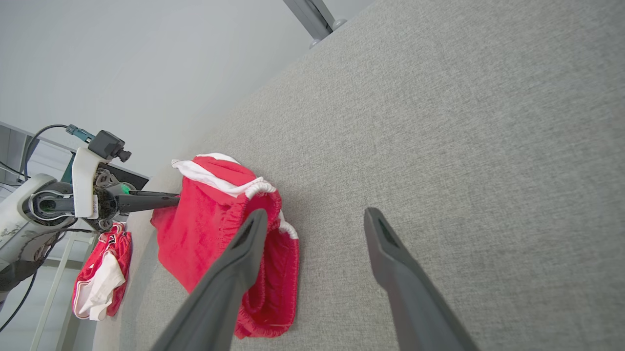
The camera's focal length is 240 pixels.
Question: Next, the distance between pixel x=95, y=178 and pixel x=68, y=209. Use mm. Number only.
Answer: 53

Question: Tell me the distance from the viewpoint to pixel x=480, y=198. Use mm. Number only.
Answer: 132

Question: Pixel x=95, y=178 — depth, in mm? Number only.
Answer: 318

